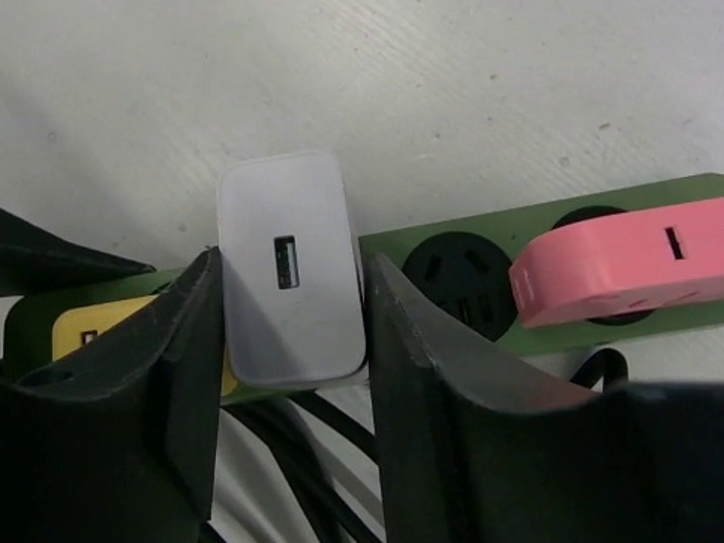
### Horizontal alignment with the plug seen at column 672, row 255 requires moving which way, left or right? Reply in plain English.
Aligning the TCP with the plug seen at column 672, row 255 requires a shift to the right.

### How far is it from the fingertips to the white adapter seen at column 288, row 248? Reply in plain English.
Right now, the white adapter seen at column 288, row 248 is 0.010 m from the gripper tips.

